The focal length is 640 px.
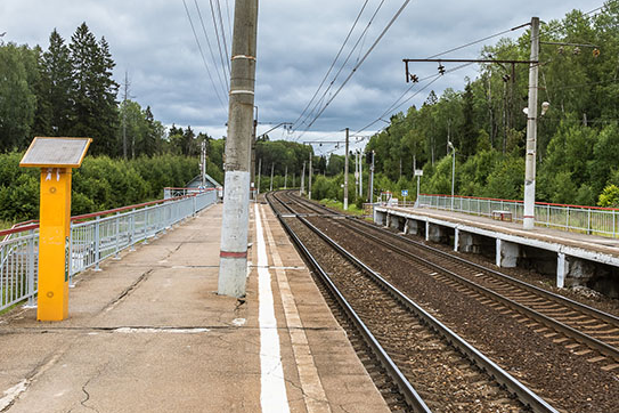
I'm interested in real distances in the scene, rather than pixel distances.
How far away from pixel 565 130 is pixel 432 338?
44732 mm

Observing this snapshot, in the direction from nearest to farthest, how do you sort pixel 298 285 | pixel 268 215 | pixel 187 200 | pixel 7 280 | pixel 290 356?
pixel 290 356 → pixel 7 280 → pixel 298 285 → pixel 187 200 → pixel 268 215

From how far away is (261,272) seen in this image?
14.1m

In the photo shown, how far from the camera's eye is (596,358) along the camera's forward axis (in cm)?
808

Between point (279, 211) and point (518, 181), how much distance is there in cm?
1965

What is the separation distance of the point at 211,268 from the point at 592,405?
8.59 meters

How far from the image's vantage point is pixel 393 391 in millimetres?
6566

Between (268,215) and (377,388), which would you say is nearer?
(377,388)

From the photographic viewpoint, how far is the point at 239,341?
736 cm

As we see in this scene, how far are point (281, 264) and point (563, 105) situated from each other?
144 ft

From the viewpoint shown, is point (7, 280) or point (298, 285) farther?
point (298, 285)

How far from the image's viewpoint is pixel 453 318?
1061cm

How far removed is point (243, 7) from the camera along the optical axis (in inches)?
384

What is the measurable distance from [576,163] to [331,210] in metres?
22.7

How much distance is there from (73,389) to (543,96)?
185ft

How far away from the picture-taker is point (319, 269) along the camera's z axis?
51.4 ft

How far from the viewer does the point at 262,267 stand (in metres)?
15.0

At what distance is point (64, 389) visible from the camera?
5480mm

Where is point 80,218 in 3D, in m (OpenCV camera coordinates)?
(-4.20, 0.20, 12.21)

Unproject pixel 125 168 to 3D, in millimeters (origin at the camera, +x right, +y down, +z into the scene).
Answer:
(-15808, -3374, 56956)

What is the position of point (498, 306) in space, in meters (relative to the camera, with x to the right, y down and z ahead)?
(3.48, 1.82, 11.71)

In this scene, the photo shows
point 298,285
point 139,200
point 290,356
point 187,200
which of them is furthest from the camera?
point 139,200

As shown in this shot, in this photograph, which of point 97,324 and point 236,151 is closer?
point 97,324
